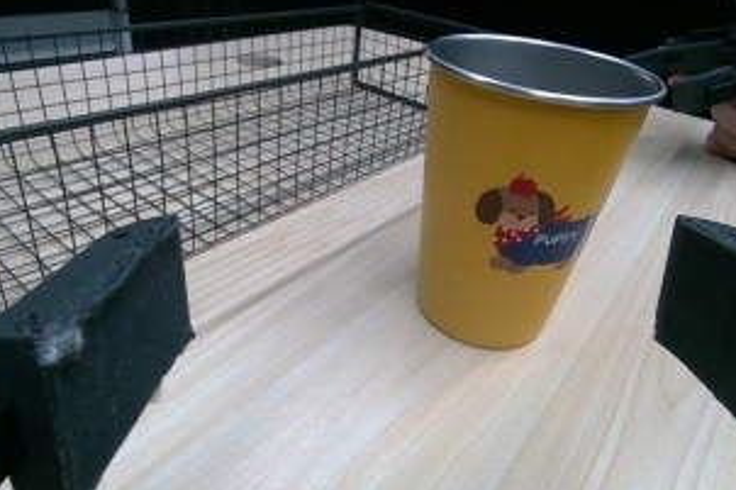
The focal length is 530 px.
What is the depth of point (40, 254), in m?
0.241
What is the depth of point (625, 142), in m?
0.171
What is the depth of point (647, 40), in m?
0.679
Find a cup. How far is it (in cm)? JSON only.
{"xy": [537, 103], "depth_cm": 15.8}
